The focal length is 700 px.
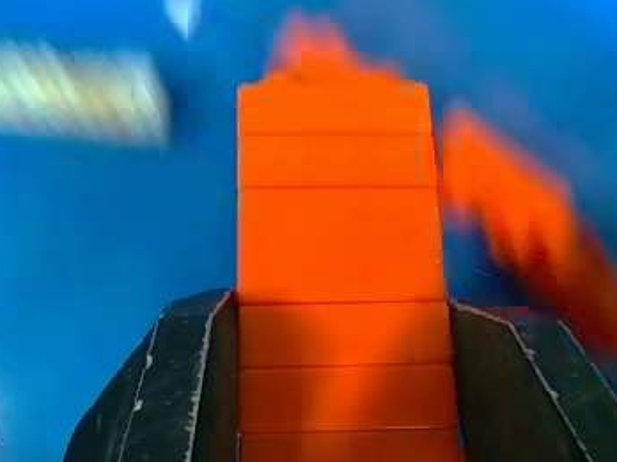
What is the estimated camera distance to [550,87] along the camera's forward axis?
0.528ft

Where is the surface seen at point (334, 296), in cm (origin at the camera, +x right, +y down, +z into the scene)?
(0.4, 1.0, 10.3)

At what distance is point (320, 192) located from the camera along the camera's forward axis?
112mm

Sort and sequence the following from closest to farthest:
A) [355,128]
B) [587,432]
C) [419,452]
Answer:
1. [587,432]
2. [419,452]
3. [355,128]

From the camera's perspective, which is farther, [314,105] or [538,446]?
[314,105]

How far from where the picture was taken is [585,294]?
0.138 metres

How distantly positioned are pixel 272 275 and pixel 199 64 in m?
0.056

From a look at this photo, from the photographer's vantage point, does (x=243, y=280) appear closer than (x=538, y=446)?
No

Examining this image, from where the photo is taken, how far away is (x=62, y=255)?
0.440ft

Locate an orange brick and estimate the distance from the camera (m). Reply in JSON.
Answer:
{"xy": [341, 261], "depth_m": 0.106}

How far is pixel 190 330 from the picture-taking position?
0.262 feet

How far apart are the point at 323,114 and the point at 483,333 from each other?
50mm

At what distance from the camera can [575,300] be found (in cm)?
13.6

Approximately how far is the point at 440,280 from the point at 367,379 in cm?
2.0

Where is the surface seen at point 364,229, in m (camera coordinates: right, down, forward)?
(0.009, 0.000, 0.109)

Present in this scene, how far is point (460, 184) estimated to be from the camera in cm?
13.1

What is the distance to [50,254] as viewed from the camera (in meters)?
0.135

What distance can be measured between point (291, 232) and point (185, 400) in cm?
4.6
